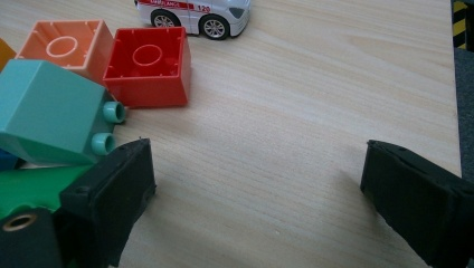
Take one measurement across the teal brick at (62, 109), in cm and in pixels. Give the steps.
True size ≈ 3.8 cm
Opposite edges: (62, 68), (62, 164)
Size in pixels = 164 - 68 = 96 px
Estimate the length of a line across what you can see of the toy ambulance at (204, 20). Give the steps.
True size ≈ 6.1 cm
Opposite edges: (142, 20), (248, 20)
Size in pixels = 248 - 142 = 106 px
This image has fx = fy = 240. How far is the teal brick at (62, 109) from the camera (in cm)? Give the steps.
Distance from the camera = focal length * true size / size in pixels = 240 * 3.8 / 96 = 9.5 cm
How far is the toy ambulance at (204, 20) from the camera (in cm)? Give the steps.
Distance from the camera = focal length * true size / size in pixels = 240 * 6.1 / 106 = 13.8 cm
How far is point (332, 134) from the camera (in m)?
0.112
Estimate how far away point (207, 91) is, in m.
0.124
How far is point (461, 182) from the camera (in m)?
0.059
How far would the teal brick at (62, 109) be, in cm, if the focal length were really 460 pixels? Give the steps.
Distance from the camera = focal length * true size / size in pixels = 460 * 3.8 / 96 = 18.2 cm
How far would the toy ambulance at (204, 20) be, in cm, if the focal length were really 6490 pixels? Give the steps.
Distance from the camera = focal length * true size / size in pixels = 6490 * 6.1 / 106 = 373.5 cm
